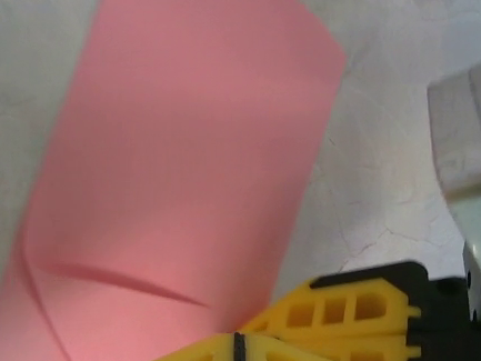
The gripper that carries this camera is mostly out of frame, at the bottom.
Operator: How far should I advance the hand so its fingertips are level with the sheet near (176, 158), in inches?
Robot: ~2.0 in
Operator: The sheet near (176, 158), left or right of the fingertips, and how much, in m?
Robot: left 0.018 m
